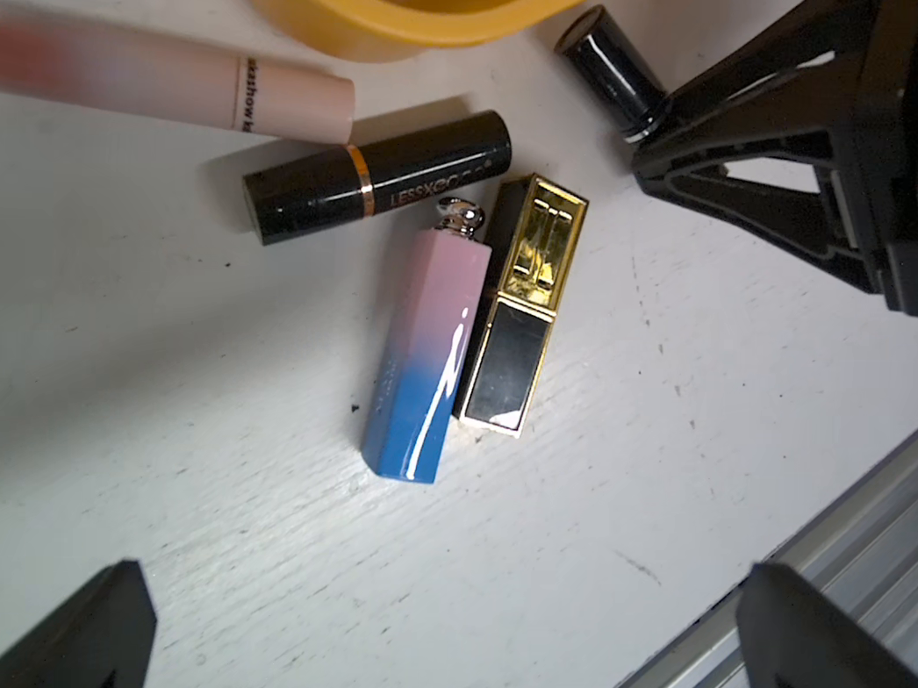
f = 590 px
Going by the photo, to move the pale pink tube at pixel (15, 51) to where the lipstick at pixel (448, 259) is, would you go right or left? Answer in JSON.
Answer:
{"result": "right"}
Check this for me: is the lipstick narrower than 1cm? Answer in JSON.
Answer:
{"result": false}
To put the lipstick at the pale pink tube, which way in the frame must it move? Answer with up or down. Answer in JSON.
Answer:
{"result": "up"}
